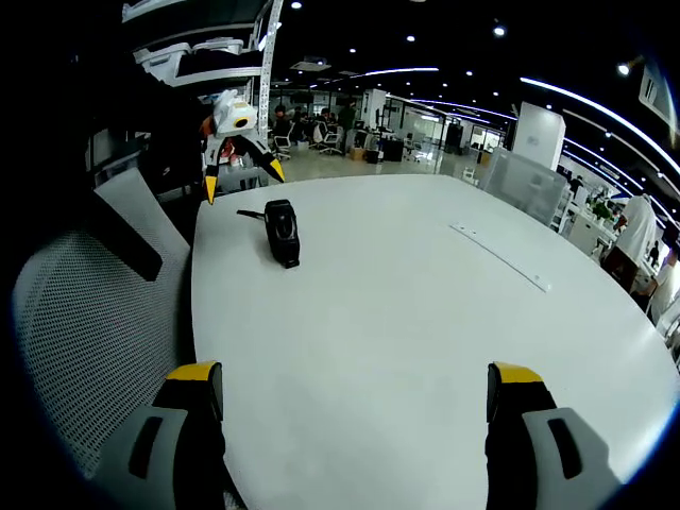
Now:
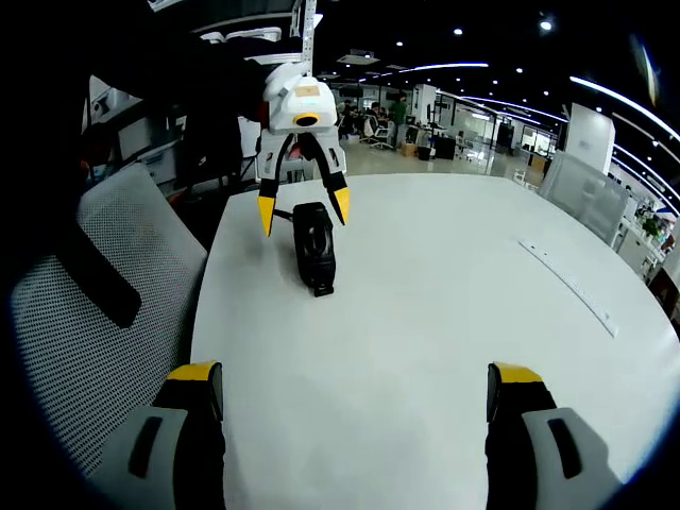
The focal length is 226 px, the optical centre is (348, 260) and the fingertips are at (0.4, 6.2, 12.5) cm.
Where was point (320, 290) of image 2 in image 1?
[290, 262]
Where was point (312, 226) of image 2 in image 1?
[282, 215]
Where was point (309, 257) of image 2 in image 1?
[280, 239]
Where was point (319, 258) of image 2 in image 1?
[287, 239]
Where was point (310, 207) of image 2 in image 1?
[277, 203]
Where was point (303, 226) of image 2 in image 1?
[275, 215]
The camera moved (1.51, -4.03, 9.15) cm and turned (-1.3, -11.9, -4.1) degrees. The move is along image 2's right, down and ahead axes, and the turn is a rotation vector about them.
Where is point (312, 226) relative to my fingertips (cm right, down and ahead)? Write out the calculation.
Match in image 1: (282, 215)
Lens distortion: too large to triangulate
Depth ~ 25.5 cm
Right of the camera = (x - centre x) * depth / focal length = (312 - 348) * 25.5 / 226 = -4.1 cm
Down from the camera = (y - centre y) * depth / focal length = (226 - 260) * 25.5 / 226 = -3.8 cm
Offset = (right, down, depth) - fingertips = (-4.1, -3.8, 25.5) - (0.4, 6.2, 12.5) = (-4.5, -10.0, 13.0) cm
Is that point where the fingertips would close? no
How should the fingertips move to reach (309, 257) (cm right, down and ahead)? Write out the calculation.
Match in image 1: (280, 239)
Lens distortion: small
With the camera's turn undone = (280, 239) rotated by (1.3, 11.9, 4.1) degrees = (330, 232)
Disparity in y = 232 - 257 = -25 px
Pixels from centre = 232 - 260 = -28 px
Depth = (focal length * move down - pixels from centre * move ahead) / disparity = (226 * (-4.03) - (-28) * 9.15) / (-25) = (-910.78 - (-256.2)) / (-25) = -654.58 / (-25) = 26.2 cm
Right of the camera = (x - centre x) * depth / focal length = (309 - 348) * 26.2 / 226 = -4.5 cm
Down from the camera = (y - centre y) * depth / focal length = (257 - 260) * 26.2 / 226 = -0.3 cm
Offset = (right, down, depth) - fingertips = (-4.5, -0.3, 26.2) - (0.4, 6.2, 12.5) = (-4.9, -6.5, 13.7) cm
Is that point where the fingertips would close? no
